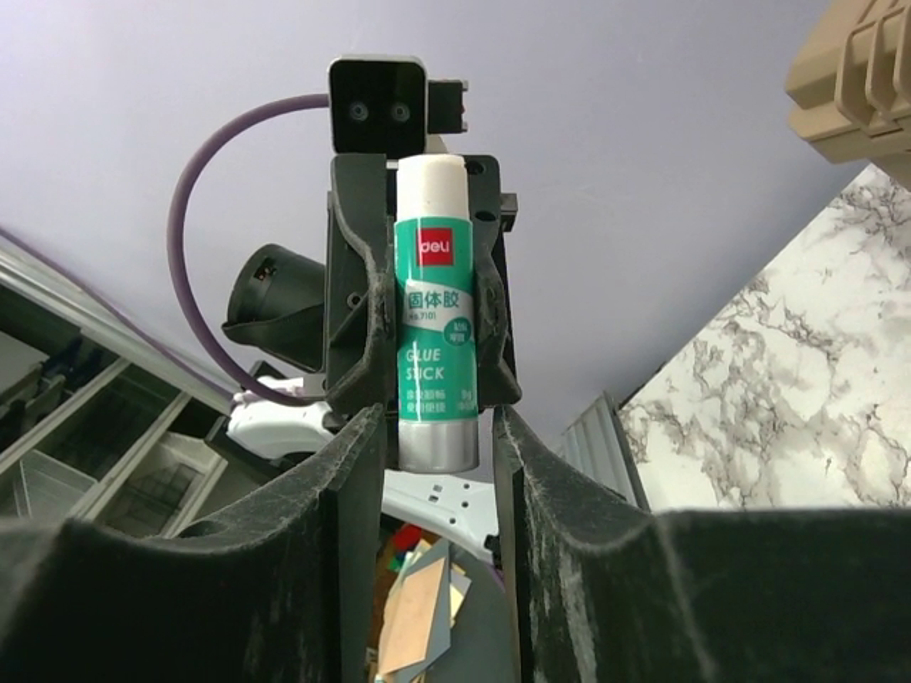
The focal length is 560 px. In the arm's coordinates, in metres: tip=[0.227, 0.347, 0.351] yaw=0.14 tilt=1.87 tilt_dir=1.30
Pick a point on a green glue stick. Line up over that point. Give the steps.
Green glue stick: pixel (434, 249)
Going straight down, the gripper lands at: (438, 418)
Gap right in the image: about 0.037 m
Gap up in the image: about -0.004 m
Image right, in the arm's axes = (cos(yaw), sin(yaw)) = (cos(0.14), sin(0.14)) = (0.990, 0.140)
Image up, in the arm's axes = (-sin(yaw), cos(yaw)) = (-0.140, 0.990)
Move = gap right * image right + gap up * image up = 0.037 * (0.990, 0.140) + (-0.004) * (-0.140, 0.990) = (0.037, 0.001) m
New position = tip + move = (0.227, 0.347) + (0.037, 0.001) = (0.264, 0.348) m
Length of the move = sqrt(0.037^2 + 0.001^2) = 0.037 m
Lined up before moving (within 0.02 m)? 0.037 >= 0.02, so no
